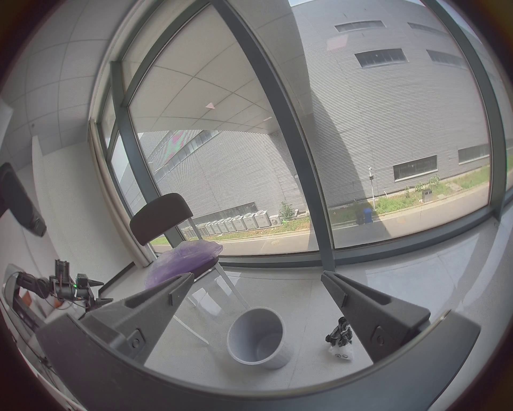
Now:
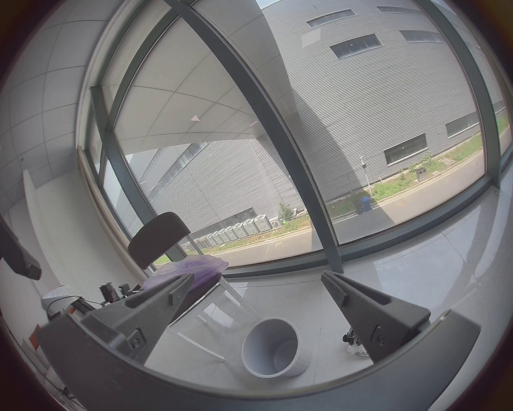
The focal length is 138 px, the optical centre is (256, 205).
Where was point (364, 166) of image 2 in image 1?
[371, 178]
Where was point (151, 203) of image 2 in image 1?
[156, 183]
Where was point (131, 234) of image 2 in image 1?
[133, 212]
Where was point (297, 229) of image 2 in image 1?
[295, 230]
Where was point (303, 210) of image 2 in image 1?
[304, 212]
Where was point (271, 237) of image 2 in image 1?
[268, 234]
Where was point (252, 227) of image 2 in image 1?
[252, 221]
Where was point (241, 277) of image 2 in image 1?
[235, 266]
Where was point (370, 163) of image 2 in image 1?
[378, 176]
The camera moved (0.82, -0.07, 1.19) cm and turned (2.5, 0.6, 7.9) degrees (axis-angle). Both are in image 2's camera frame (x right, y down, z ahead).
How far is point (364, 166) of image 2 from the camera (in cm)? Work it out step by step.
Match in image 1: (371, 178)
Lens distortion: too large to triangulate
Depth ≈ 53.6 cm
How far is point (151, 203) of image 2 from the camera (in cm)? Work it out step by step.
Match in image 1: (156, 183)
Lens distortion: too large to triangulate
Depth ≈ 123.7 cm
